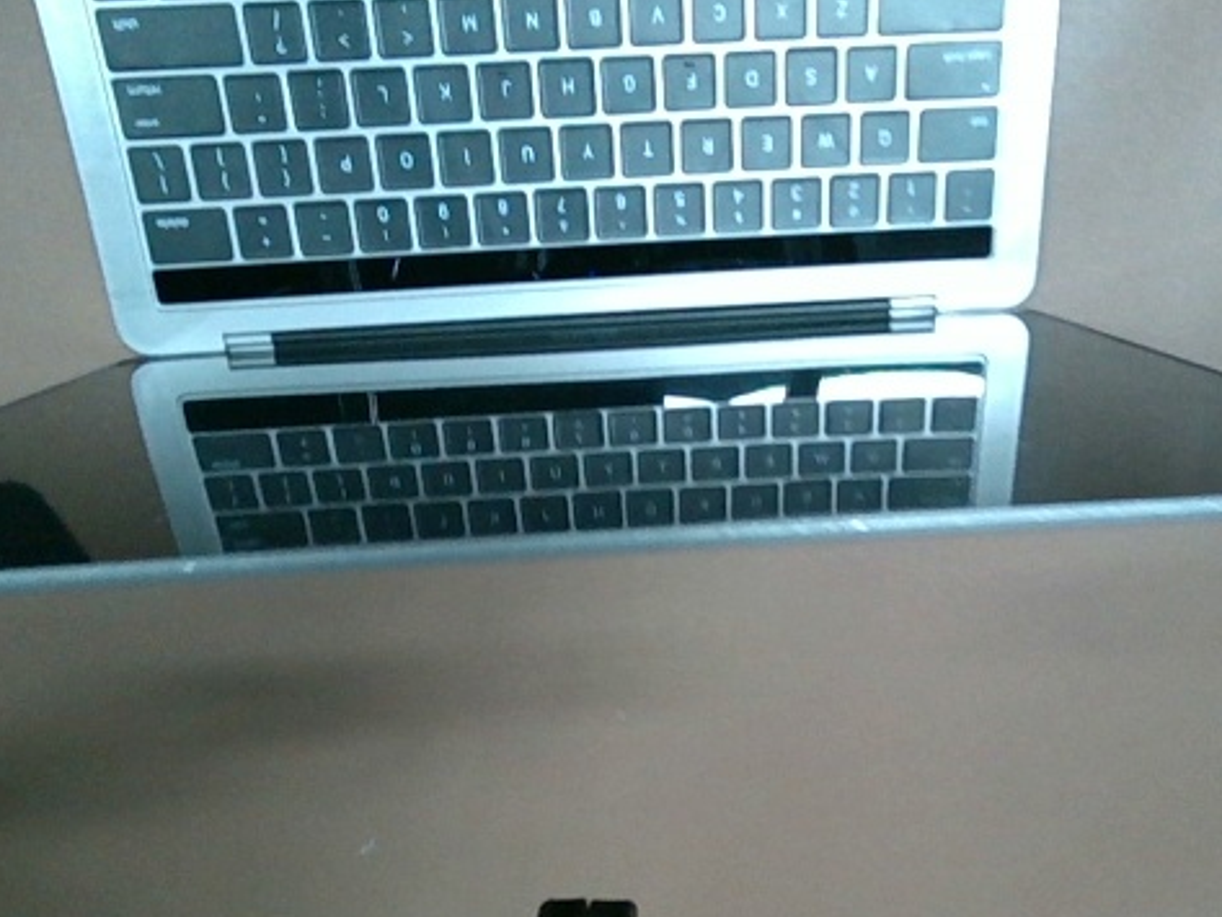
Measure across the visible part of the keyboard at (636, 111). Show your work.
Actual size ≈ 26.9 cm
Opposite edges: (117, 111), (995, 111)
Size in the image = 995 - 117 = 878 px
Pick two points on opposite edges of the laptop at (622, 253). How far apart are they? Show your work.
Actual size ≈ 30.2 cm
Opposite edges: (99, 253), (1037, 253)
Size in the image = 1037 - 99 = 938 px
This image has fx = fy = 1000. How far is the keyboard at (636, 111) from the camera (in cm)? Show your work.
Distance from the camera = focal length × actual size / size in the image = 1000 × 26.9 / 878 = 30.6 cm
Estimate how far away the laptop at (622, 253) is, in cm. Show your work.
Distance from the camera = focal length × actual size / size in the image = 1000 × 30.2 / 938 = 32.2 cm
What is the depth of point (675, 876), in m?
0.42
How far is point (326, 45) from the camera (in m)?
0.29
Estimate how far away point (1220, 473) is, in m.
0.18
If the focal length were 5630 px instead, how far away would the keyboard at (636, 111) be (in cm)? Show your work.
Distance from the camera = focal length × actual size / size in the image = 5630 × 26.9 / 878 = 172.5 cm
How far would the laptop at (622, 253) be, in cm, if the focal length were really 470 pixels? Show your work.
Distance from the camera = focal length × actual size / size in the image = 470 × 30.2 / 938 = 15.1 cm
